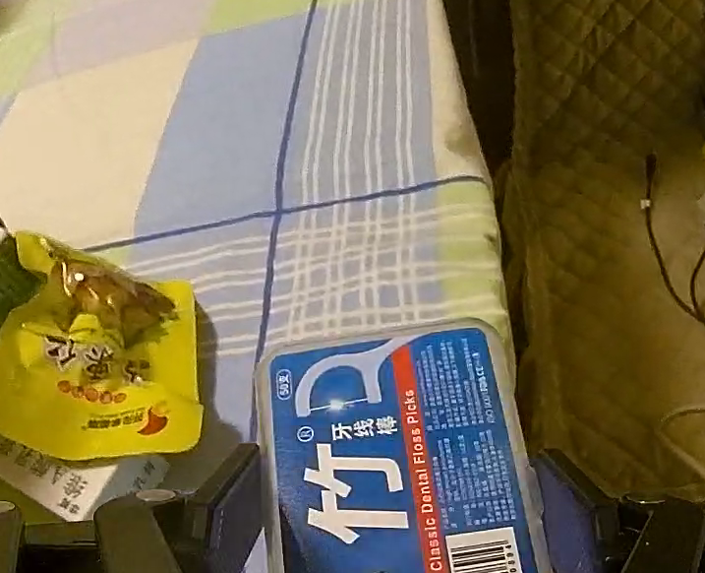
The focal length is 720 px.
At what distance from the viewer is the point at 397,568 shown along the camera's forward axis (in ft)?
0.386

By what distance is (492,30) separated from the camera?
2.201 ft

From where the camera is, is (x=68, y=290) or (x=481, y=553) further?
(x=68, y=290)

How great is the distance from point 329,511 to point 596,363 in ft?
1.700

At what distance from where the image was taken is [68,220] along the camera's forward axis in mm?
372

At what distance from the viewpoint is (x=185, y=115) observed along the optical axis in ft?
1.320

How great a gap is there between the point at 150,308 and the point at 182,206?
0.086m

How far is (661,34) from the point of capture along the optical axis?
0.650 metres

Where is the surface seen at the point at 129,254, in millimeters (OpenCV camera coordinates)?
(-107, -15, 342)

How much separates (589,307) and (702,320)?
0.104 metres

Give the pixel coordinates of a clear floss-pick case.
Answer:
(412,492)

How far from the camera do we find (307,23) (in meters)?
0.433

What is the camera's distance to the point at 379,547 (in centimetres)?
12.0

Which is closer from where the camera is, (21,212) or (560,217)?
(21,212)

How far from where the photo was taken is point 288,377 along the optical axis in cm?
14.1

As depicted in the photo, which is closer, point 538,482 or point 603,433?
point 538,482

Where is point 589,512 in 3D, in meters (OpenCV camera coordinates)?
(0.034, 0.033, 0.099)

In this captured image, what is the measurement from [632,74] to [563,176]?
129 mm
